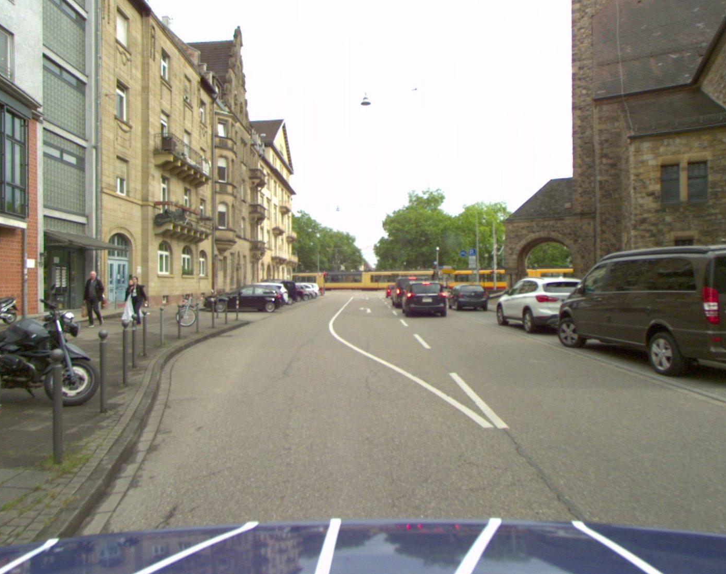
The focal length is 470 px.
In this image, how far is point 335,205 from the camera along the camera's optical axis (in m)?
48.8

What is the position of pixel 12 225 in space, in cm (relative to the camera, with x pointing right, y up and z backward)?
(-1111, 192, -1423)

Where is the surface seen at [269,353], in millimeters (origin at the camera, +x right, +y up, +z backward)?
(-2334, -1634, -11473)

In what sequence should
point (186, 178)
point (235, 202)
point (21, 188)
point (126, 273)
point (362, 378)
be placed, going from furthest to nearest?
point (235, 202) > point (186, 178) > point (126, 273) > point (21, 188) > point (362, 378)

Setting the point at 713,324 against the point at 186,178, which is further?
the point at 186,178

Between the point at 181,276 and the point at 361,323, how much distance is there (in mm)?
14095

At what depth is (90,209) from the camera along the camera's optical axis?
1937 centimetres

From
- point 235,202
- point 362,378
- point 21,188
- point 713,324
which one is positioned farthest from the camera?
point 235,202

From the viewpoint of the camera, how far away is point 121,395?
654cm

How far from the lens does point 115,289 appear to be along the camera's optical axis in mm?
21769

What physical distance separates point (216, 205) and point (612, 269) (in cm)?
3135

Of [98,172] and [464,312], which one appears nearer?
[98,172]

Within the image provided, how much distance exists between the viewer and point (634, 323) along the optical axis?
8.06 m

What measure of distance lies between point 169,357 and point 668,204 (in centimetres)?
1812

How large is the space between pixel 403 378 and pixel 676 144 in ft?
52.0

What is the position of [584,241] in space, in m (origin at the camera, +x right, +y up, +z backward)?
(17.97, 3.68, -39.82)

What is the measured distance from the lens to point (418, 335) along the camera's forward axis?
47.8 ft

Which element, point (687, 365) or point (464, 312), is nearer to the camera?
point (687, 365)

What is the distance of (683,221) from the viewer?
17.9 m

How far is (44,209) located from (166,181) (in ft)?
34.3

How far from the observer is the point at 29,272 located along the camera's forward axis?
15.6 meters

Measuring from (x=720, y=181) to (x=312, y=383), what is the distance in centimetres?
1721

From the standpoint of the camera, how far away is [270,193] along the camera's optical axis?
56186 mm
